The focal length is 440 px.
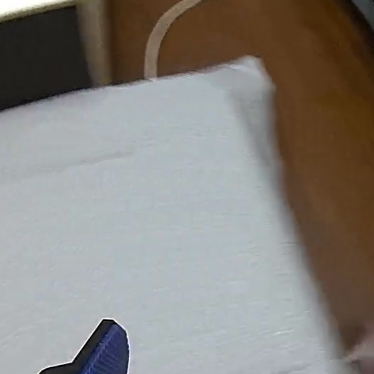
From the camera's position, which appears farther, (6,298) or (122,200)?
(122,200)

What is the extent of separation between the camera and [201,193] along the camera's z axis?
314 mm

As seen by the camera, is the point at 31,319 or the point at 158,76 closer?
the point at 31,319

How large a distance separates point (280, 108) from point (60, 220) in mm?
555

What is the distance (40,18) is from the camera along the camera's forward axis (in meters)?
0.295

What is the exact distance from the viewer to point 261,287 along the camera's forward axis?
27.5 cm

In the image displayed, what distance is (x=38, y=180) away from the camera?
0.322 meters

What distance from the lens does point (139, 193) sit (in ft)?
1.033

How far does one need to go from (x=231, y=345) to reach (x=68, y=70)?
246 mm

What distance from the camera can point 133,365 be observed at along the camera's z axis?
9.88 inches

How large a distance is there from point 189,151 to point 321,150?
0.445m

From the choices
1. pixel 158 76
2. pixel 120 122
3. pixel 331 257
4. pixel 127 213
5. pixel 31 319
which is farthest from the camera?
pixel 158 76

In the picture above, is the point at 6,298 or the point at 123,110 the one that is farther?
the point at 123,110

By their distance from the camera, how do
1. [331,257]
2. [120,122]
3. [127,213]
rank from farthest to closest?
[331,257], [120,122], [127,213]

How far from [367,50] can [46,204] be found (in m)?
0.793

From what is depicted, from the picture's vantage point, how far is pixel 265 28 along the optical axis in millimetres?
893

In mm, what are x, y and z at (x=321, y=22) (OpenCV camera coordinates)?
(290, -377, 907)

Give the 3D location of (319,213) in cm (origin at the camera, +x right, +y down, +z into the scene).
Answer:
(20.5, 4.0, 65.4)

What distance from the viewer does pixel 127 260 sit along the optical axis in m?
0.288

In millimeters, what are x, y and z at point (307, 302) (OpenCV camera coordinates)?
(78, 76, 270)

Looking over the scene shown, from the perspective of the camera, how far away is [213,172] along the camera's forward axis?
1.059ft

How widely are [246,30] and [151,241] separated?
0.712 m

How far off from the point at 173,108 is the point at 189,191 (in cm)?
8.0
